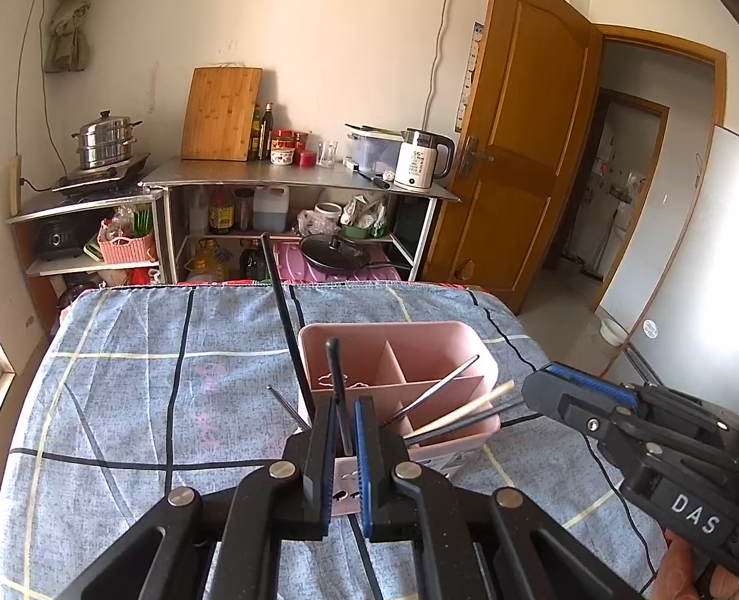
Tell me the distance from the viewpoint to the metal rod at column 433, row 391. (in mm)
234
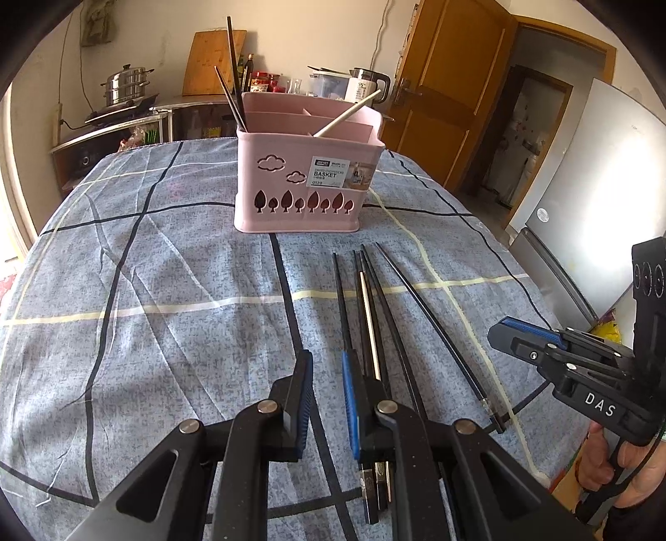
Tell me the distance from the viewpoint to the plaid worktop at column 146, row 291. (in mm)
179
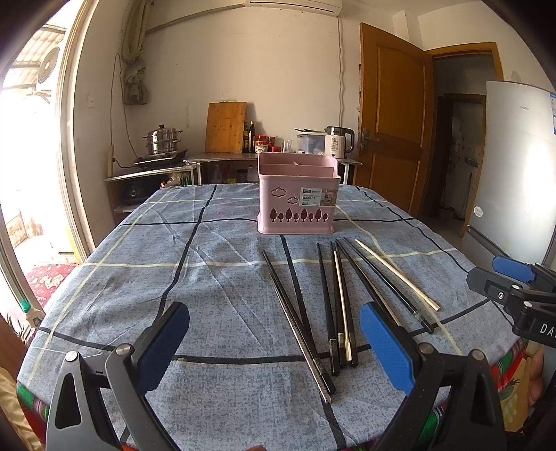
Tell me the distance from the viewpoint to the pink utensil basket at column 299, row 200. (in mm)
373
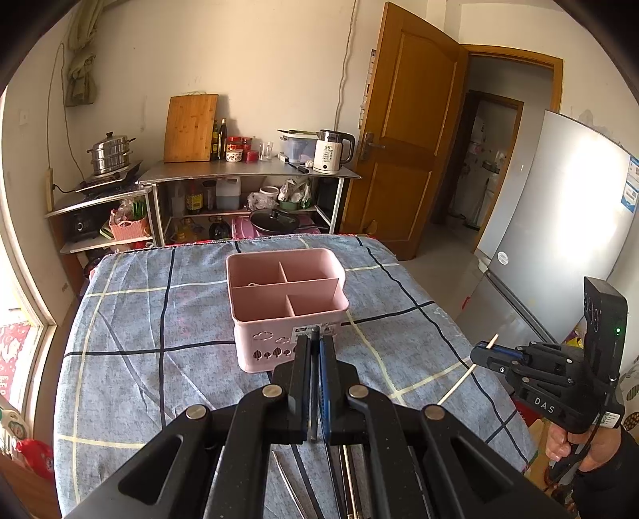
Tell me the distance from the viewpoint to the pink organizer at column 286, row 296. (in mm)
322
